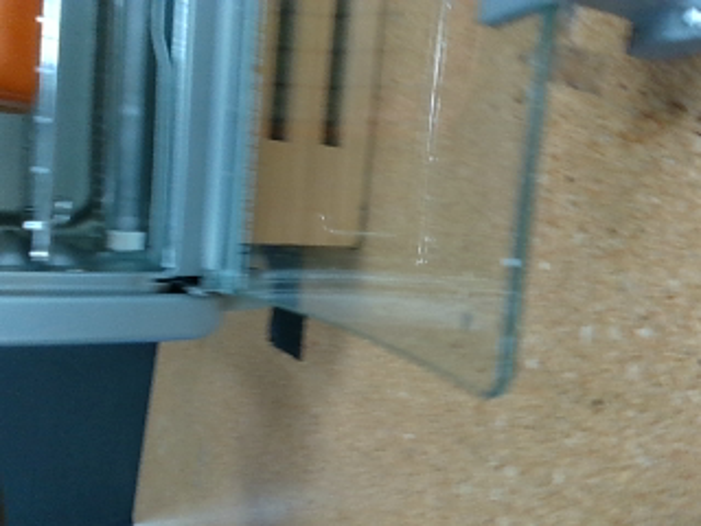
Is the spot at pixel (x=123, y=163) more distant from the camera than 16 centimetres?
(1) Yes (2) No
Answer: (1)
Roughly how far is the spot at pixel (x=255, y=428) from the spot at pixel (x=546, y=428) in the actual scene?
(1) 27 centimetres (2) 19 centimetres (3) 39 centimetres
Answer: (1)
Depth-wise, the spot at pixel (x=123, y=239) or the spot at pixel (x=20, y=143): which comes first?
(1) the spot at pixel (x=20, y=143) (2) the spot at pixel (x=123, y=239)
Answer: (2)
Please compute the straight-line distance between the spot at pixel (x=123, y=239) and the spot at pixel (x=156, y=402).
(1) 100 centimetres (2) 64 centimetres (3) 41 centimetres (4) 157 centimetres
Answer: (3)
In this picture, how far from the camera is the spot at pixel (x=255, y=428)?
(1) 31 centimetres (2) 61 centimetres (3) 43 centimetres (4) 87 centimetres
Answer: (3)
